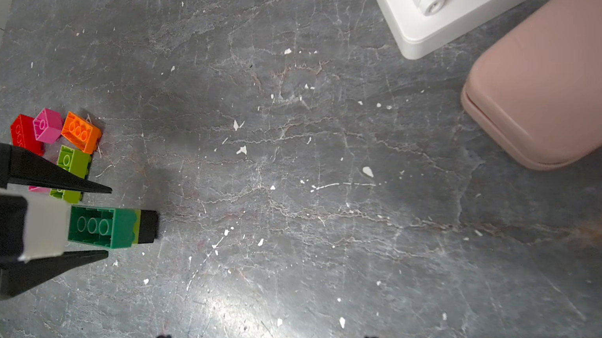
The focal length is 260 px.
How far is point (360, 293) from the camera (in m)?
0.19
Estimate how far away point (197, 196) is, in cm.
26.3
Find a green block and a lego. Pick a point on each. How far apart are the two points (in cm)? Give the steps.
Green block: pixel (102, 227), depth ≈ 23.4 cm
Lego: pixel (47, 122), depth ≈ 35.6 cm
Offset across the image ≈ 19.3 cm
Depth offset = 35.6 - 23.4 = 12.2 cm
Straight-line distance = sqrt(offset across the image^2 + depth offset^2) = sqrt(19.3^2 + 12.2^2) = 22.8 cm
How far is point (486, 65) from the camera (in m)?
0.15
